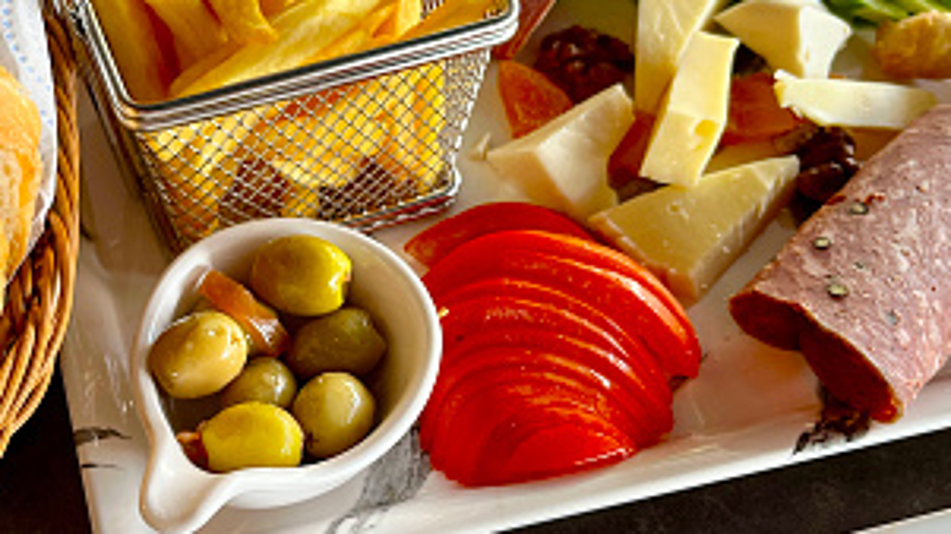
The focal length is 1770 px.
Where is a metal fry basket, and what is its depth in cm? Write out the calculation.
Position in the image: (308, 109)
Edges: (115, 143), (513, 23)
Size in pixels = sqrt((513 - 115)^2 + (143 - 23)^2) = 416 px
True size ≈ 11.1 cm
Depth = focal length * true size / size in pixels = 1770 * 11.1 / 416 = 47.2 cm
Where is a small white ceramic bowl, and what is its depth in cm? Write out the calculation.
Position in the image: (393, 380)
Edges: (140, 494), (412, 270)
Size in pixels = sqrt((412 - 140)^2 + (494 - 270)^2) = 352 px
True size ≈ 8.4 cm
Depth = focal length * true size / size in pixels = 1770 * 8.4 / 352 = 42.2 cm
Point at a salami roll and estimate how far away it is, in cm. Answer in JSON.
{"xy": [902, 257], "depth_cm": 45.0}
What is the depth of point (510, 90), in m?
0.526
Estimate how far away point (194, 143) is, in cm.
45.3
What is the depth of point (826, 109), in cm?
50.1
